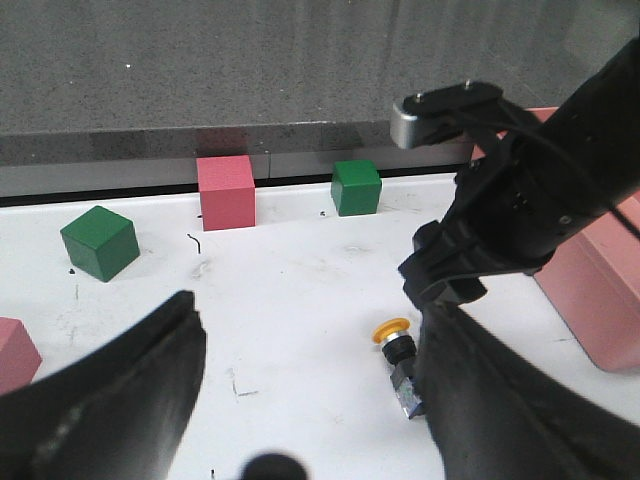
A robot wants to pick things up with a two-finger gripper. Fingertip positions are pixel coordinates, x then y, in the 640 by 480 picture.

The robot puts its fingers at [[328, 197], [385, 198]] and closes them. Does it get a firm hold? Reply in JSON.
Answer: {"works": true}

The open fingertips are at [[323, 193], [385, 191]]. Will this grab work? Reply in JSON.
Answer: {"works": true}

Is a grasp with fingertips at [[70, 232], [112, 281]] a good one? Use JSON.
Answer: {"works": true}

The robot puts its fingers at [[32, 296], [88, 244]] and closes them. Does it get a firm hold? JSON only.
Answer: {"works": false, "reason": "finger_hits_object"}

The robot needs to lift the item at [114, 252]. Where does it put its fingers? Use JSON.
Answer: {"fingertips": [[58, 258], [146, 237]]}

